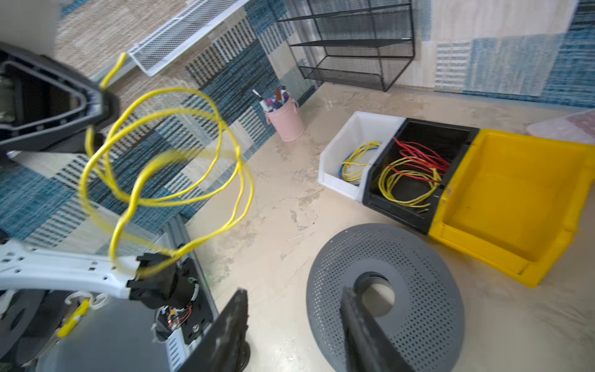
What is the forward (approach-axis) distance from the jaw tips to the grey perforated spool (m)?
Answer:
0.180
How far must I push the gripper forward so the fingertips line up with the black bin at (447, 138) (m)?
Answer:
0.312
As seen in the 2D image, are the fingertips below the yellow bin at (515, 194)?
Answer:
yes
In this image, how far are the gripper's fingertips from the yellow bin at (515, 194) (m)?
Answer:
0.431
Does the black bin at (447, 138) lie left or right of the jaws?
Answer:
right
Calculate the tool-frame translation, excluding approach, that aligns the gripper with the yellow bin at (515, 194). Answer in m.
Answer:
right by 0.358; down by 0.078
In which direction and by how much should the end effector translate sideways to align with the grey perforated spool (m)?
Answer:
right by 0.123
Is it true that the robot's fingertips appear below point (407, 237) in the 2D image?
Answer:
yes
